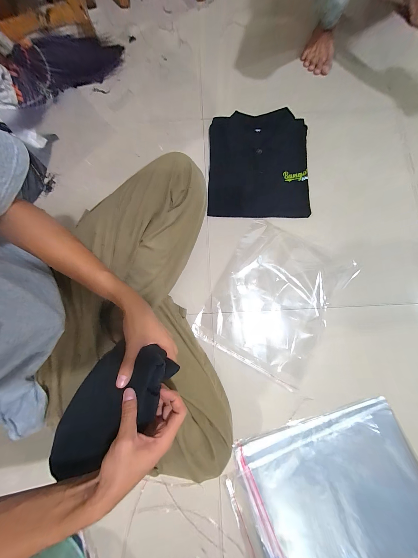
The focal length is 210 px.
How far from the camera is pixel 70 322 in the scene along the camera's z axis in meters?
0.40

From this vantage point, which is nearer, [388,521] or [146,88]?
[388,521]

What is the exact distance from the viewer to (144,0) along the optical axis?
0.80 m

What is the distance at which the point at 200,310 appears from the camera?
538 mm

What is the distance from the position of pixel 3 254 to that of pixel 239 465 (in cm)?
62.8

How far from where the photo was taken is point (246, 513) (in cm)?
44.7

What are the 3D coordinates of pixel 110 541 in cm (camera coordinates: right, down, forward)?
(-20.6, 54.6, 42.8)

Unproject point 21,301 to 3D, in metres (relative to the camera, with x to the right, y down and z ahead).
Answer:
(-0.270, 0.033, 0.296)

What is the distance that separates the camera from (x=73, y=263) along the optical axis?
0.32 meters

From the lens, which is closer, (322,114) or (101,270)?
(101,270)

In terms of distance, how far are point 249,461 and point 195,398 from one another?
0.22 meters

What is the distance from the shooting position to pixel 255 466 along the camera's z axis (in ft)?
1.51

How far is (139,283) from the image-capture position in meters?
0.42

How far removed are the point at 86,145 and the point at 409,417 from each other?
1.18 metres

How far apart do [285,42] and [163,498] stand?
5.259 ft

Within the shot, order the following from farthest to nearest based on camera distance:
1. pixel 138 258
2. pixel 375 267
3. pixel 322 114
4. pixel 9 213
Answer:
pixel 322 114, pixel 375 267, pixel 138 258, pixel 9 213

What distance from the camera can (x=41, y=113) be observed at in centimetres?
64.4

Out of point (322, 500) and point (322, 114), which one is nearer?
point (322, 500)

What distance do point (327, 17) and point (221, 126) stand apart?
0.43 m

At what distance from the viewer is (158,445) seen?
10.80 inches

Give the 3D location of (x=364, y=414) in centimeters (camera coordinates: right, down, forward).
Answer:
(36.2, 31.6, 47.9)

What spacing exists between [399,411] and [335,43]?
107.5cm

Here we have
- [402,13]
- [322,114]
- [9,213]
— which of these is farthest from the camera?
[402,13]
